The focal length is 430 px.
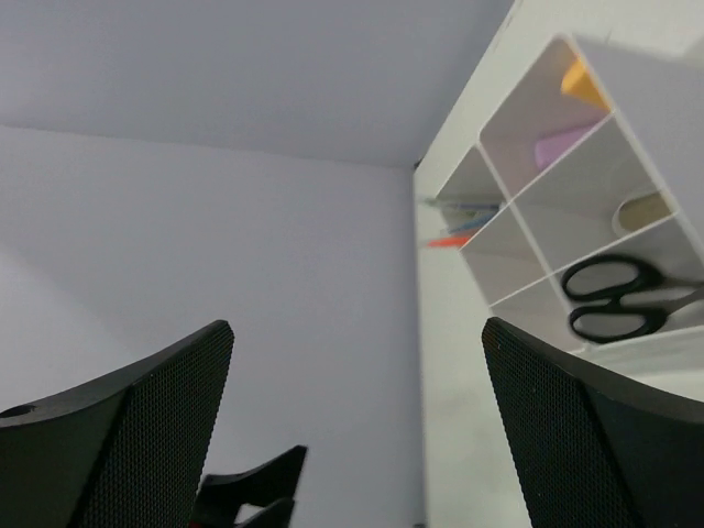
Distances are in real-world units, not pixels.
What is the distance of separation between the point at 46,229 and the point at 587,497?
0.987 meters

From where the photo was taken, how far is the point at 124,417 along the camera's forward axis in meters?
0.083

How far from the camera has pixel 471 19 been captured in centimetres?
60.9

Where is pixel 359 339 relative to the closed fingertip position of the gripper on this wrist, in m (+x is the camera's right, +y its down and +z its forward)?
(-0.002, 0.119, 0.716)

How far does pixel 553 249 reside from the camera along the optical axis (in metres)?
0.280

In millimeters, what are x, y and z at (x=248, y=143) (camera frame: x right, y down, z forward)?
(-235, -265, 899)

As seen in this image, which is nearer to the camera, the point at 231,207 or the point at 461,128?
the point at 461,128

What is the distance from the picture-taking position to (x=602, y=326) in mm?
267

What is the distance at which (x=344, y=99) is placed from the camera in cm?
77.0

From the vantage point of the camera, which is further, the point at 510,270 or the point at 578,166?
the point at 510,270

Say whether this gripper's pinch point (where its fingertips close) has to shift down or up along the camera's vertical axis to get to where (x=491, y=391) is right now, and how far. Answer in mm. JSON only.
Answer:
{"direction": "down", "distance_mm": 132}

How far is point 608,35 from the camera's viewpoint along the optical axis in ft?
1.207

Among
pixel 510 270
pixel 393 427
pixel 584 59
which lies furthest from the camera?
pixel 393 427

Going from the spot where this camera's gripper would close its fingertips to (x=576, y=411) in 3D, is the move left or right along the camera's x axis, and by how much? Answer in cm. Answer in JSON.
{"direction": "right", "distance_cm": 4.5}

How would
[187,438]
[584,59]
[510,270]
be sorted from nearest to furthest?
[187,438], [584,59], [510,270]

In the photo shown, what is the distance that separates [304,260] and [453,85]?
43.4 cm

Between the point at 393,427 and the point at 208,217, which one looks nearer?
the point at 393,427

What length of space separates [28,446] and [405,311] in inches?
33.66

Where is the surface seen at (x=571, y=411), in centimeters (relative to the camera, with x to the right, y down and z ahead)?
(4.3, 2.9, 8.8)

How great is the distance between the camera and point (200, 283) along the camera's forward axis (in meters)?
0.842

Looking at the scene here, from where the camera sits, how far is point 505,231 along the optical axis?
333 mm

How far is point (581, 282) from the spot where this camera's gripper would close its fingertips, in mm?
170

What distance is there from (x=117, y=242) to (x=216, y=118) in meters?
0.308

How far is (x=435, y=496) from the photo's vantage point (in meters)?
0.706

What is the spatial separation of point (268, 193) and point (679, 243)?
0.808 m

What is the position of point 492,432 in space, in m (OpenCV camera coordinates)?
(0.162, 0.199, 0.529)

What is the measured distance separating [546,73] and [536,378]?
0.198 metres
